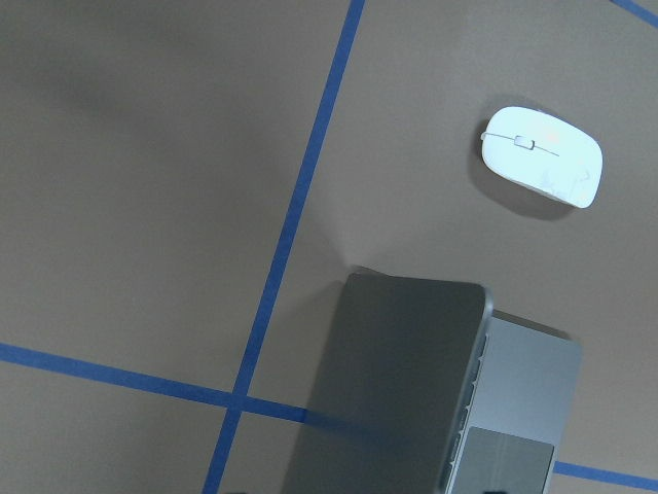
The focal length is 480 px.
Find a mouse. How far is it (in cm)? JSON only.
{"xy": [536, 149], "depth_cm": 36.3}
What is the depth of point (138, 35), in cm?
30.0
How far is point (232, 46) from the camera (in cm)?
31.7
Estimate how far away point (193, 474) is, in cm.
31.2
